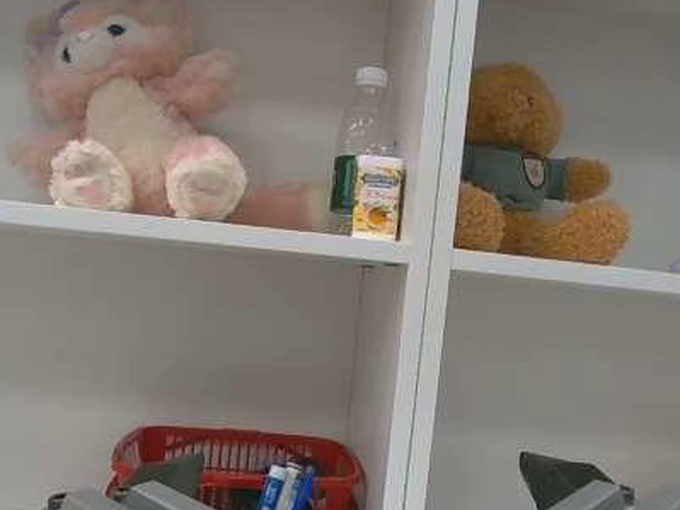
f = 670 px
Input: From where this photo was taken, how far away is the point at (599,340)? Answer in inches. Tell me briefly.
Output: The point at (599,340) is at a depth of 34in.
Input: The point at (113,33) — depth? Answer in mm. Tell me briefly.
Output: The z-distance from the camera to the point at (113,33) is 696mm.
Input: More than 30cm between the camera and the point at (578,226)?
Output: yep
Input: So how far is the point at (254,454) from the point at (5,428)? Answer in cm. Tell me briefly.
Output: As the crow flies, the point at (254,454) to the point at (5,428) is 29cm.
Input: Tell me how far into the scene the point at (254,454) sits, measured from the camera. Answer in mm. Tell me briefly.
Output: The depth of the point at (254,454) is 787mm.
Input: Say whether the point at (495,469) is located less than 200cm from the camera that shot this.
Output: yep
